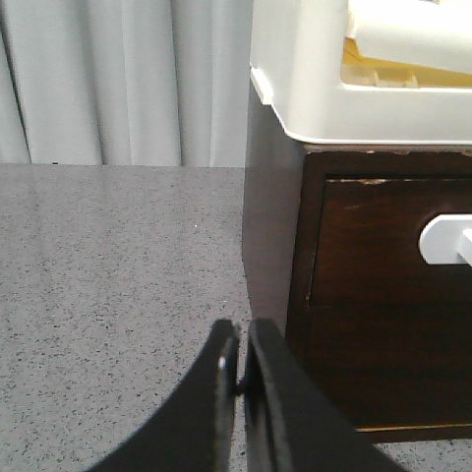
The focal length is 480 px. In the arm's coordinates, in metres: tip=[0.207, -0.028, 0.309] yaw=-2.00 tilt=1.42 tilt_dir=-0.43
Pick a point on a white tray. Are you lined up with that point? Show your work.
White tray: at (324, 88)
Going straight down, the gripper lands: below the picture
Gap right in the picture ≈ 0.037 m
Gap up in the picture ≈ 0.142 m
Picture right, in the arm's axes = (cos(yaw), sin(yaw)) = (cos(-2.00), sin(-2.00)) = (-0.416, -0.909)
Picture up, in the arm's axes = (-sin(yaw), cos(yaw)) = (0.909, -0.416)
Move = gap right × picture right + gap up × picture up = 0.037 × (-0.416, -0.909) + 0.142 × (0.909, -0.416) = (0.114, -0.093) m
New position = tip + move = (0.207, -0.028) + (0.114, -0.093) = (0.321, -0.121) m
Length of the move = √(0.114² + (-0.093)²) = 0.147 m
Lined up (within 0.02 m)? 0.147 ≥ 0.02, so no
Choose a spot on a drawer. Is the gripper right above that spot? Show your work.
Drawer: at (392, 315)
Going straight down, the gripper lands: below the picture
Gap right in the picture ≈ 0.091 m
Gap up in the picture ≈ 0.134 m
Picture right, in the arm's axes = (cos(yaw), sin(yaw)) = (cos(-2.00), sin(-2.00)) = (-0.416, -0.909)
Picture up, in the arm's axes = (-sin(yaw), cos(yaw)) = (0.909, -0.416)
Move = gap right × picture right + gap up × picture up = 0.091 × (-0.416, -0.909) + 0.134 × (0.909, -0.416) = (0.084, -0.138) m
New position = tip + move = (0.207, -0.028) + (0.084, -0.138) = (0.291, -0.166) m
Length of the move = √(0.084² + (-0.138)²) = 0.162 m
Lined up (within 0.02 m)? 0.162 ≥ 0.02, so no
